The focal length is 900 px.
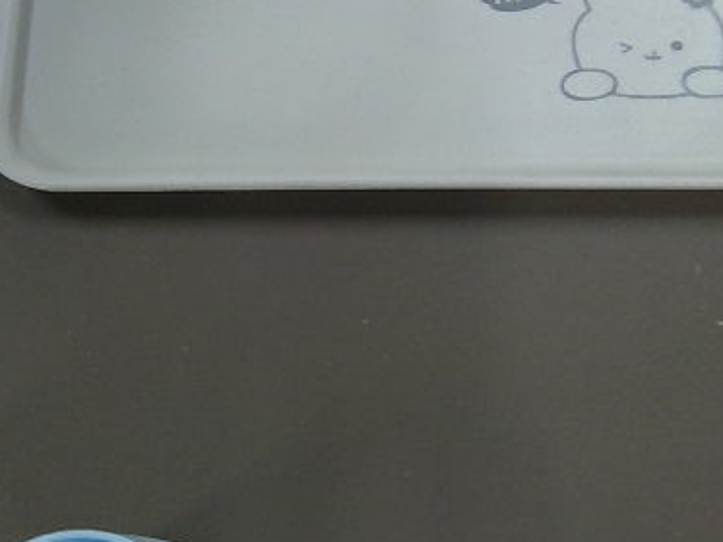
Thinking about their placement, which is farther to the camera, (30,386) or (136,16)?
(136,16)

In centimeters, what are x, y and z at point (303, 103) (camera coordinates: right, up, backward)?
(-2.2, 6.2, -33.1)

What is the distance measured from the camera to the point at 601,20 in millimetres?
333

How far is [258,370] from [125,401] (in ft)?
0.160

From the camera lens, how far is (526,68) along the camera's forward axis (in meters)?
0.330

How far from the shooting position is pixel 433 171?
323 millimetres

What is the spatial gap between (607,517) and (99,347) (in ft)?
0.593

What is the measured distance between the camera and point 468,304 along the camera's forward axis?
12.43 inches

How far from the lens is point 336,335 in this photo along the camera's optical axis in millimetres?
315

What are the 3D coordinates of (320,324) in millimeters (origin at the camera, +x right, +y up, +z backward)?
(-14, -19, -316)

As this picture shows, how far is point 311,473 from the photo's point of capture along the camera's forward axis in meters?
0.306

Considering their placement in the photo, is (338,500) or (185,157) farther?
(185,157)

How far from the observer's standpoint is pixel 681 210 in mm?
320

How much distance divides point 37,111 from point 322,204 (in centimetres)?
11.7

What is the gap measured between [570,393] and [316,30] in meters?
0.160

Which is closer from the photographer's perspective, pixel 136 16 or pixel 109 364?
pixel 109 364

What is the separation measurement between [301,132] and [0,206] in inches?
4.63

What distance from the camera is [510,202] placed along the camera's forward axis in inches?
12.69

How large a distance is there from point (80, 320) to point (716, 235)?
0.224 meters

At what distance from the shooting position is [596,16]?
1.094 ft

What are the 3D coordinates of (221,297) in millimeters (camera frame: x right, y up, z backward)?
(-50, -9, -319)
